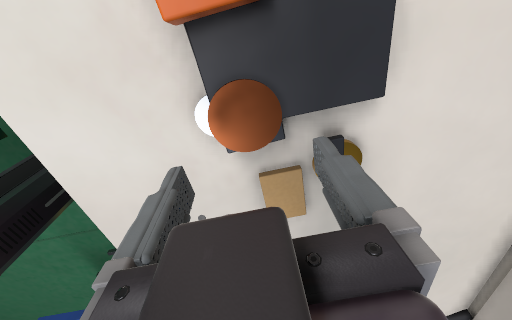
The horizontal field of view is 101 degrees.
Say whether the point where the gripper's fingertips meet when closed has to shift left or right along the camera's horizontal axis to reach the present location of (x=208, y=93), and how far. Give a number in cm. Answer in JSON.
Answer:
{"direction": "left", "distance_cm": 4.2}

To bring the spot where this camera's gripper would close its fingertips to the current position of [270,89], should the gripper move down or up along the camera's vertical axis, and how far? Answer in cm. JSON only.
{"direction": "up", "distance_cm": 7.4}

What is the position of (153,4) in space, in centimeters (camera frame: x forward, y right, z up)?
(19.6, -9.5, 14.4)

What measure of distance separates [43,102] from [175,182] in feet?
0.726

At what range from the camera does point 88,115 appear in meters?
0.245

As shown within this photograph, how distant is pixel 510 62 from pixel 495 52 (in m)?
0.027

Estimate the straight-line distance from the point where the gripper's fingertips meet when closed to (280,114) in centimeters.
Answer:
8.5

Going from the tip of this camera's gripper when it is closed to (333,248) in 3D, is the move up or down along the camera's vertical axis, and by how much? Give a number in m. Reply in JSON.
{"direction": "down", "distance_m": 0.021}

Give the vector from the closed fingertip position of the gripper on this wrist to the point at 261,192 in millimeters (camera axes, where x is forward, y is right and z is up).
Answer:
(162, 13, -43)

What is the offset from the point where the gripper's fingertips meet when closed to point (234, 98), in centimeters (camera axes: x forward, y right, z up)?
(4.8, -1.7, 6.6)

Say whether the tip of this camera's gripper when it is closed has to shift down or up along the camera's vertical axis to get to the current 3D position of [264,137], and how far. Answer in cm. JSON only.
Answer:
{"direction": "up", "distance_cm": 3.0}

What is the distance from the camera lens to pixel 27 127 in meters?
0.248

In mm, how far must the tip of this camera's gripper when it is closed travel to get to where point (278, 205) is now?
178

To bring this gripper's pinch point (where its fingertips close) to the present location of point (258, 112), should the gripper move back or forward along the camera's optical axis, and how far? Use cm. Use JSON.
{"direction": "forward", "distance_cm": 5.7}

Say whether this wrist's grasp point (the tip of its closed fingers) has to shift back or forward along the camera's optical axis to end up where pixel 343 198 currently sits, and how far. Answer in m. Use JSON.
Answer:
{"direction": "back", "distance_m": 0.060}

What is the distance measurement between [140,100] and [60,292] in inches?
101.01

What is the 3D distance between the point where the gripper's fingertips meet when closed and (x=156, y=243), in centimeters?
8.0

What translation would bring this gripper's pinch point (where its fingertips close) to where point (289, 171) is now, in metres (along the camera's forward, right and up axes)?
(0.132, 0.050, -0.010)

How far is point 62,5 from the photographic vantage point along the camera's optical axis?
192mm

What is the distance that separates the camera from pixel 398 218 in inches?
3.10
